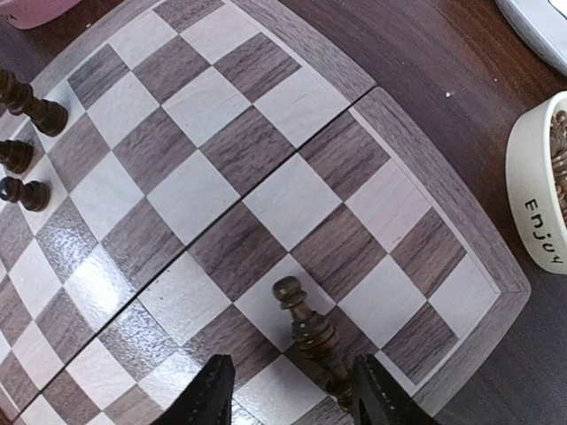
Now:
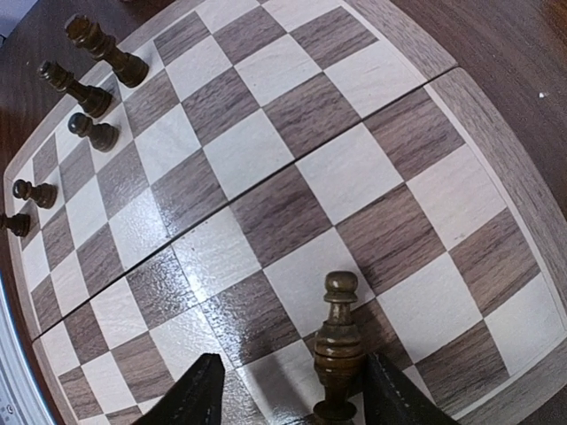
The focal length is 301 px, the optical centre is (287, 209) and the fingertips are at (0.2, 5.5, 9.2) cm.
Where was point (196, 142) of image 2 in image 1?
[138, 192]
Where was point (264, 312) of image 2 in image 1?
[244, 339]
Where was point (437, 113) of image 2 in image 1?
[363, 134]
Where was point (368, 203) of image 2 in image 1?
[314, 226]
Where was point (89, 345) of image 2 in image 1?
[78, 411]
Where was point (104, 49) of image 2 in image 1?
[23, 101]
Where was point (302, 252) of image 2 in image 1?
[265, 281]
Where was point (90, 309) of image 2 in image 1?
[69, 376]
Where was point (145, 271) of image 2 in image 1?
[117, 328]
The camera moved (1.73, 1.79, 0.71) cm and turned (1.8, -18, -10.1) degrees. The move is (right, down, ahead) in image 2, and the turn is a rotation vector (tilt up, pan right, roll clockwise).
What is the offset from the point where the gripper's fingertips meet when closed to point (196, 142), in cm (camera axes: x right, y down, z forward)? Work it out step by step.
Same point in image 1: (138, 192)
Lens distortion: too large to triangulate
Depth ≈ 12.5 cm
Right of the camera ≈ -4.0 cm
Down from the camera ≈ -2.9 cm
Offset = (right, down, depth) - fingertips = (-4.0, -2.9, 12.5) - (0.2, 5.5, 9.2) = (-4.2, -8.4, 3.3) cm
Would closing now pinch that exact spot? no
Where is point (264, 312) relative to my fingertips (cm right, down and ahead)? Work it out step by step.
Same point in image 1: (244, 339)
Lens distortion: too large to triangulate
Depth ≈ 10.7 cm
Right of the camera ≈ -0.9 cm
Down from the camera ≈ 3.8 cm
Offset = (right, down, depth) - fingertips = (-0.9, 3.8, 10.7) - (0.2, 5.5, 9.2) = (-1.1, -1.7, 1.5) cm
Would closing now pinch that exact spot? no
